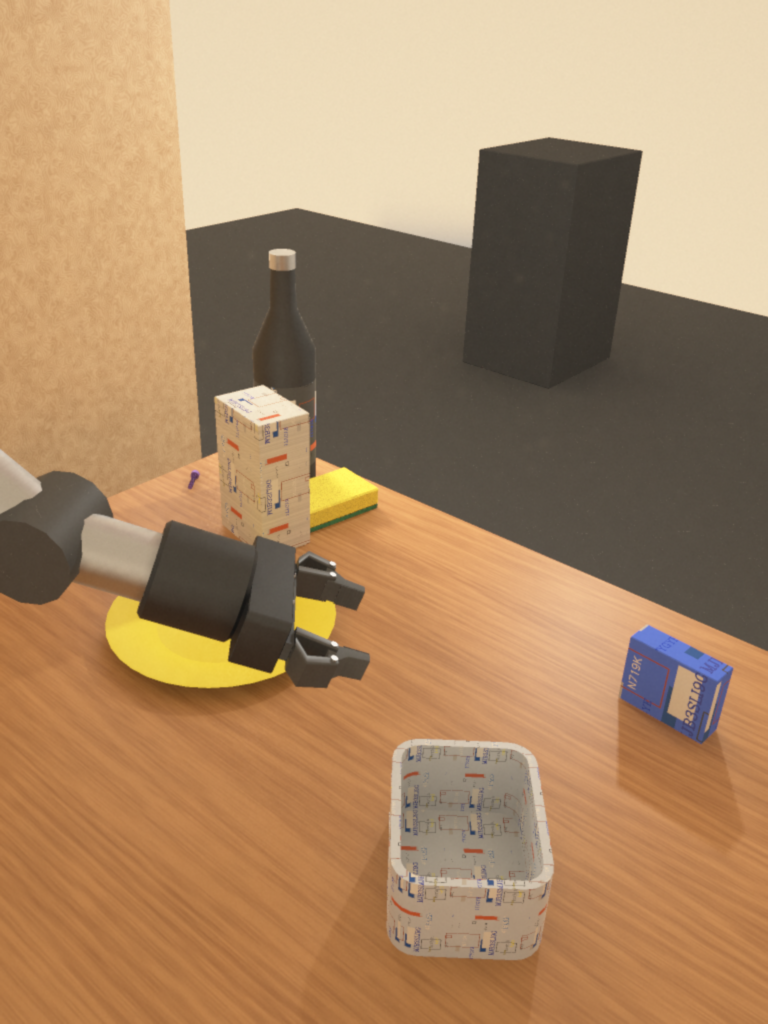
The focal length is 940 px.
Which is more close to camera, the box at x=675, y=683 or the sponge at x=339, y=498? The box.
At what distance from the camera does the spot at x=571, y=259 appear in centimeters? The camera is 375.4 centimeters from the spot at x=571, y=259.
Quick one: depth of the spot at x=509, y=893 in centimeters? It's 60.4 centimeters away.
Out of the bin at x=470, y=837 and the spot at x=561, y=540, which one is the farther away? The spot at x=561, y=540, it's more distant.
